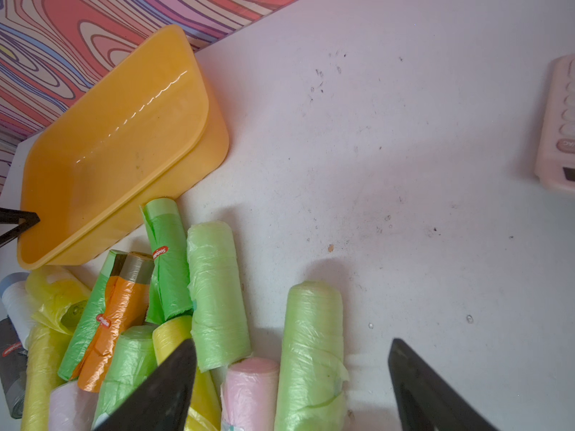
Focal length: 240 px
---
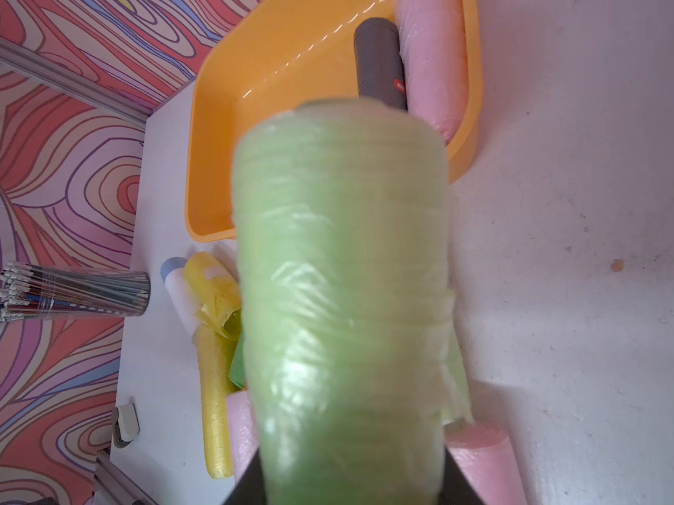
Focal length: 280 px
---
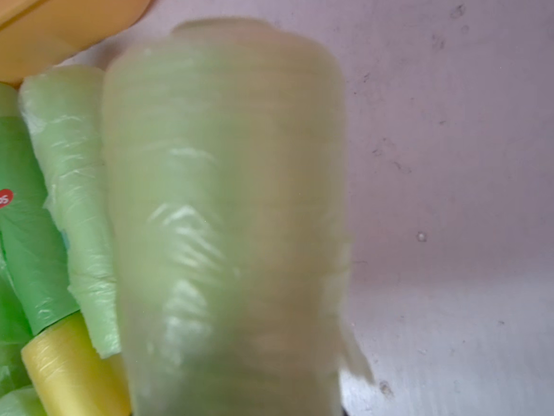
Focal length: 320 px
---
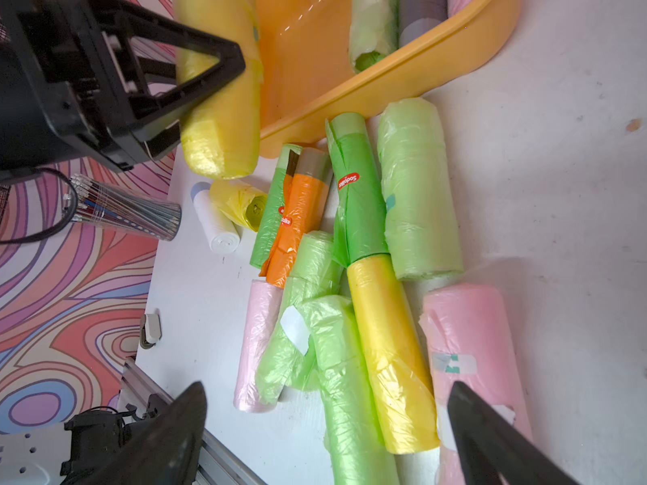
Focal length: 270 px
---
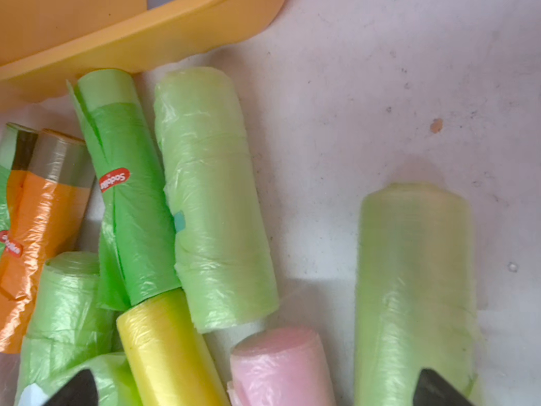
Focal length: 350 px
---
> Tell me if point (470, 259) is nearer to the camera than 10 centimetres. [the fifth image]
Nope
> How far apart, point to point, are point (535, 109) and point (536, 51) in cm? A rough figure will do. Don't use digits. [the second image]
Five centimetres
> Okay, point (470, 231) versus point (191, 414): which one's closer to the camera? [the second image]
Point (470, 231)
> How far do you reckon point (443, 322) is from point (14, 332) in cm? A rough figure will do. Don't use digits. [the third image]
Twenty-two centimetres
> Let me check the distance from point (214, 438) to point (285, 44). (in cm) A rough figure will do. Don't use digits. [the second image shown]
Forty-five centimetres
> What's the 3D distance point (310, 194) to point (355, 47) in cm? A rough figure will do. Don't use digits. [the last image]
Nine centimetres
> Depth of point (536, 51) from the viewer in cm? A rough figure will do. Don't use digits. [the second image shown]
Twenty-two centimetres
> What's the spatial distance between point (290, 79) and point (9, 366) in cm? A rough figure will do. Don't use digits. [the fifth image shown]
Twenty-eight centimetres
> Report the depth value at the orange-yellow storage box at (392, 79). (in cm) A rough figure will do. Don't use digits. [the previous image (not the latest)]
Twenty-three centimetres
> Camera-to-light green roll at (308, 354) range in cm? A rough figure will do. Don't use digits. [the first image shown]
Twenty centimetres
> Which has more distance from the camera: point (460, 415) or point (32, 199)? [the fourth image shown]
Point (32, 199)
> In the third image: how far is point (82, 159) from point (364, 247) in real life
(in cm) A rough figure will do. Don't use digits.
Fifteen centimetres
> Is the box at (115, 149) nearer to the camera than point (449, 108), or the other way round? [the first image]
Point (449, 108)
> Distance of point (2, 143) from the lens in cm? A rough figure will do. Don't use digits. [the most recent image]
Twenty-five centimetres
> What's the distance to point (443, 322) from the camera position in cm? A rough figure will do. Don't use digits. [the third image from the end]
Sixteen centimetres
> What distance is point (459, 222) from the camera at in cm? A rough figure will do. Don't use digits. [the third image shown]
Sixteen centimetres
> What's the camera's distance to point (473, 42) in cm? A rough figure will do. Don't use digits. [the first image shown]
Twenty-six centimetres
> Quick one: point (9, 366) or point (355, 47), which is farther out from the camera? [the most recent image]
Point (9, 366)
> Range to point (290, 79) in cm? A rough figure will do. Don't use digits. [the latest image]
Twenty-two centimetres
